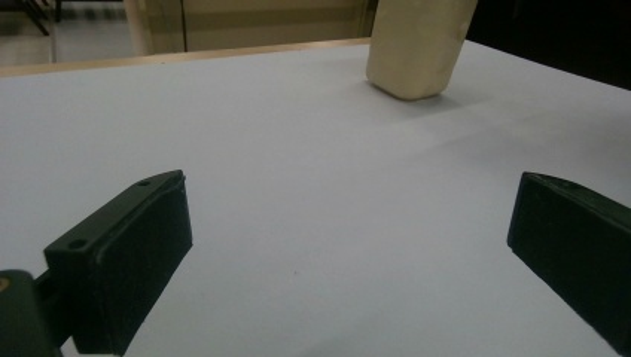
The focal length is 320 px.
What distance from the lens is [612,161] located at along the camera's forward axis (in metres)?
0.305

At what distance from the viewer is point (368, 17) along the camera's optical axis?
1.699 meters

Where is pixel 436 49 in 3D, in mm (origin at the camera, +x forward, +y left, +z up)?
(335, -128, 134)

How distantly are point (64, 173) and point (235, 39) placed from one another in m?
1.482

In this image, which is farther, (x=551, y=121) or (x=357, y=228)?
(x=551, y=121)

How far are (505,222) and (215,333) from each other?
19.6cm

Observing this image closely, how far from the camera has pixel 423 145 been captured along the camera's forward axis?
0.969ft

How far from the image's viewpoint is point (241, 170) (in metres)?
0.240

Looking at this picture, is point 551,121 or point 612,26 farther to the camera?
point 612,26

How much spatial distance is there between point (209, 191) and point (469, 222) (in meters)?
0.178

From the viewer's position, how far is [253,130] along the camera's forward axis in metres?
0.288

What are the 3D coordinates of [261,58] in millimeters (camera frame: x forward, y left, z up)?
(444, 73, 164)

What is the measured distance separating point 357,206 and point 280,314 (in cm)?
9.4

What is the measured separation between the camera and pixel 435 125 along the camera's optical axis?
32.9 centimetres

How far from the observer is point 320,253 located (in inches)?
7.29

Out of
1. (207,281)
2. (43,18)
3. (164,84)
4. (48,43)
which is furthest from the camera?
(43,18)

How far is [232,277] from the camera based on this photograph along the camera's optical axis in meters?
0.167
